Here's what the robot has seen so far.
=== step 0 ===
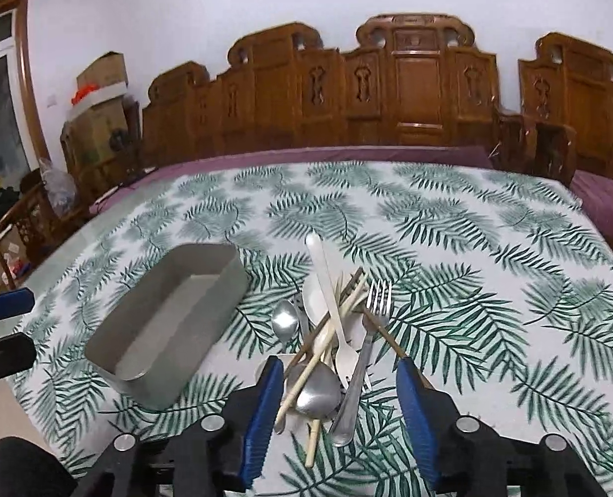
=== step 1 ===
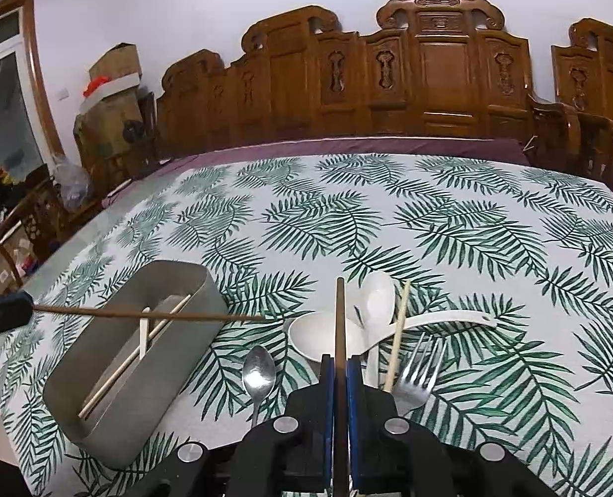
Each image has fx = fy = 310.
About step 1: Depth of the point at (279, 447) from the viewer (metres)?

~0.07 m.

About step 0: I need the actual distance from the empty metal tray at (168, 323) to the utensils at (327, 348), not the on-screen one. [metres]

~0.21 m.

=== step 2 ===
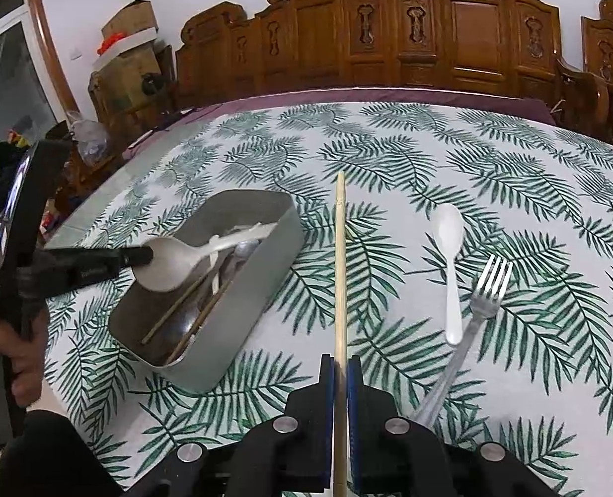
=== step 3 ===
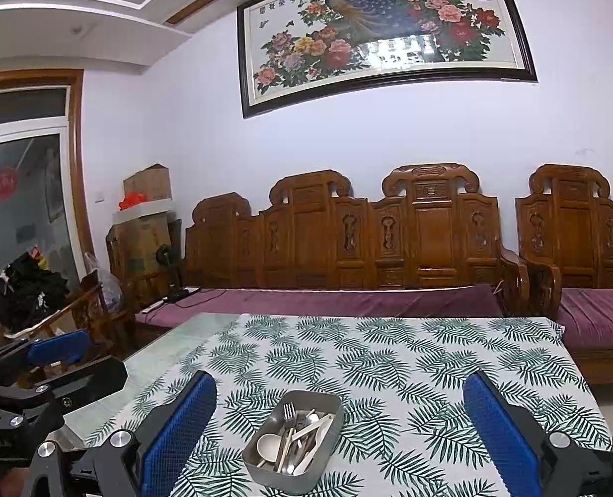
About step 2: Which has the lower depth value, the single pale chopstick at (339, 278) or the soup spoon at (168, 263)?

The single pale chopstick.

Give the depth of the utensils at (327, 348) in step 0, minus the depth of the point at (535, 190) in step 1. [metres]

-0.14 m.

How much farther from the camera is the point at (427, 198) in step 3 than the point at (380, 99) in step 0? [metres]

0.29 m.

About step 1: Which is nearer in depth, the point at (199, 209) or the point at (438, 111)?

The point at (199, 209).

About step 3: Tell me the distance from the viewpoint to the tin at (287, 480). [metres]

~0.36 m.

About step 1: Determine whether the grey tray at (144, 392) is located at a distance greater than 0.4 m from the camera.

No.

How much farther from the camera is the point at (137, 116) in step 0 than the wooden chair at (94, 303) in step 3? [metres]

0.62 m.

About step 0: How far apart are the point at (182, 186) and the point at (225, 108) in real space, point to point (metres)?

~0.91 m.

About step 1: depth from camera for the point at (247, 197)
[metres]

~0.57 m.

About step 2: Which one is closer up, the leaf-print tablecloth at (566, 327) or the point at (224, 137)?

The leaf-print tablecloth at (566, 327).

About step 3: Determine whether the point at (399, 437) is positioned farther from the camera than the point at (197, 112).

No.

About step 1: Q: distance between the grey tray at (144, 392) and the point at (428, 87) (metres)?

~1.29 m.

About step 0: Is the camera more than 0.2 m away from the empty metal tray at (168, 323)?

Yes.

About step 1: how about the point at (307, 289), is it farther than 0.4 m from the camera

No.

